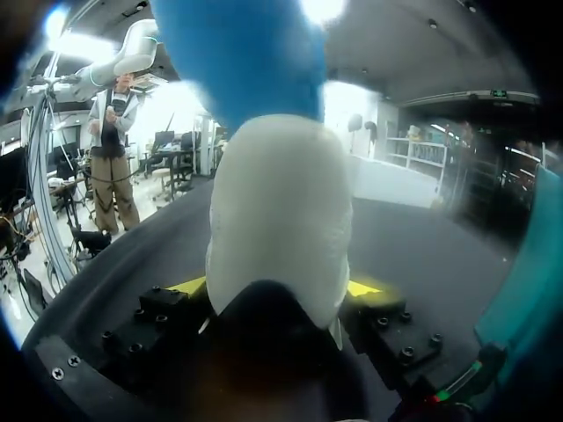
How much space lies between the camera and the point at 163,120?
3792 mm

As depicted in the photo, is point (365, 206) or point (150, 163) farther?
point (150, 163)

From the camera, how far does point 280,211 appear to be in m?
0.06

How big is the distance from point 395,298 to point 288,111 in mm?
90

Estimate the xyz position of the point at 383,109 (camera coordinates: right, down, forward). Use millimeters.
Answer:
(3058, -2925, 3981)

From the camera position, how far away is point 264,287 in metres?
0.06

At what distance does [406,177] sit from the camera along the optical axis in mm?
406

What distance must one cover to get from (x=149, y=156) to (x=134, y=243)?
5071 millimetres

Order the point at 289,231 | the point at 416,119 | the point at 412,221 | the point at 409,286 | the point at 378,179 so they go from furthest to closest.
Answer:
the point at 416,119, the point at 378,179, the point at 412,221, the point at 409,286, the point at 289,231

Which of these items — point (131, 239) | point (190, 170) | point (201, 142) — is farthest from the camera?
point (190, 170)

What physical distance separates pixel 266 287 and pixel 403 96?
18.592 ft

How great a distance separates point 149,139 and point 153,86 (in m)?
1.53

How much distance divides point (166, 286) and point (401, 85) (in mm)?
5536

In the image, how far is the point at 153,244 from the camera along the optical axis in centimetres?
18.1

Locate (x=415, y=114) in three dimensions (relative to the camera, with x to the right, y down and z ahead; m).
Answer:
(3.767, -2.647, 3.395)

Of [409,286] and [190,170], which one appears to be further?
[190,170]

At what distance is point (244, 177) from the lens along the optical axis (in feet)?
0.20

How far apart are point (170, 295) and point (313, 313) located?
6.2 cm

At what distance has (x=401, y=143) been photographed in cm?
383.9

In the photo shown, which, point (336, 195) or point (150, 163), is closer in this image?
point (336, 195)

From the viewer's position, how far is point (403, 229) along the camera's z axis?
27.6 centimetres

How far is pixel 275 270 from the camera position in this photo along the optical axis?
0.06m

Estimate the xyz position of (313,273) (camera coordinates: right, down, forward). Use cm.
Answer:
(1.4, 2.2, 6.5)
